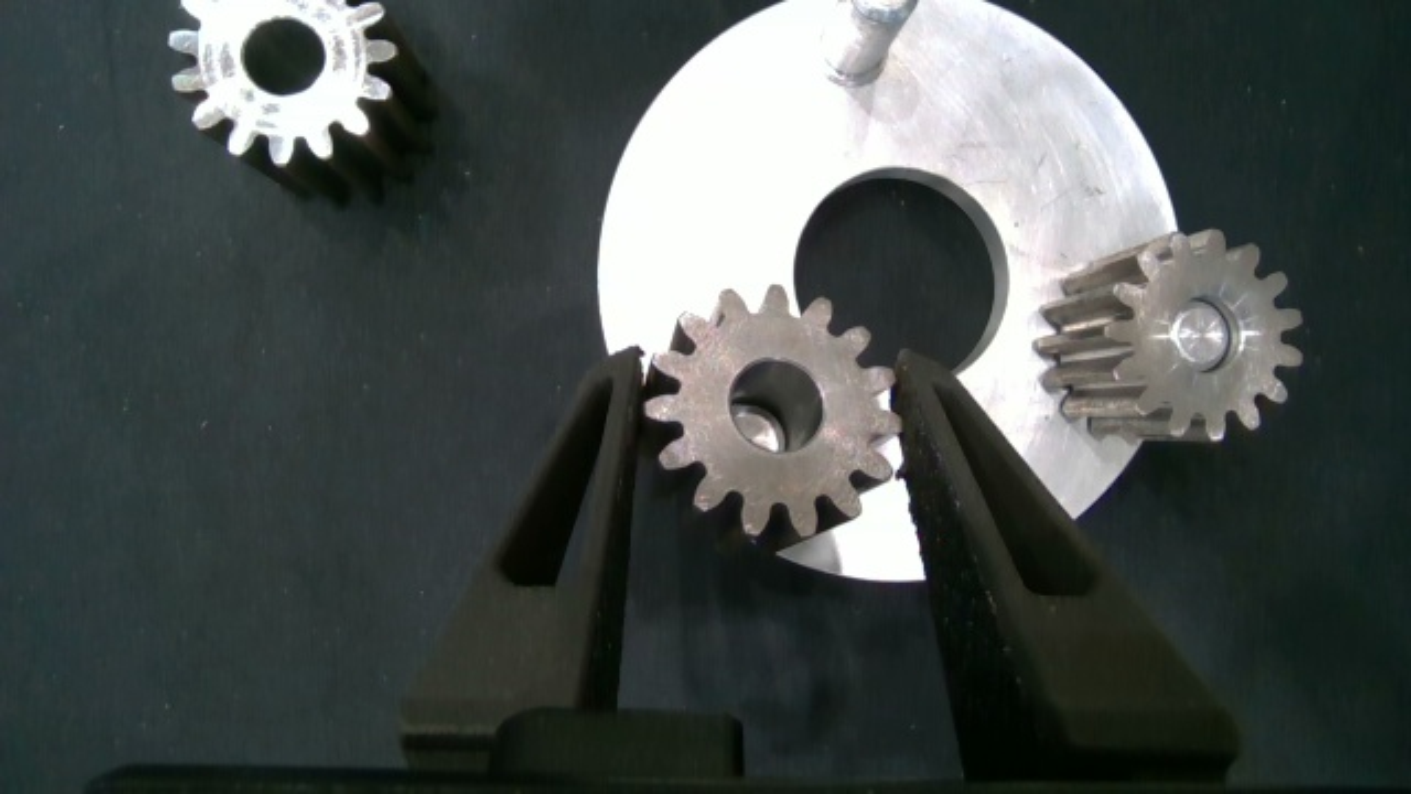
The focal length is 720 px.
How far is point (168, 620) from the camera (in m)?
0.152
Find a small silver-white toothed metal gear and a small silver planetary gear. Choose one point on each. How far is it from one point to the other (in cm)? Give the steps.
Small silver-white toothed metal gear: pixel (1169, 349), depth ≈ 14.1 cm
Small silver planetary gear: pixel (300, 80), depth ≈ 14.3 cm
Offset across the image ≈ 18.2 cm
Depth offset = 14.3 − 14.1 = 0.2 cm
Total distance = √(offset across the image² + depth offset²) = √(18.2² + 0.2²) = 18.2 cm
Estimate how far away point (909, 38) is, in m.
0.160
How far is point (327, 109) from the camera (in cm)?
13.5
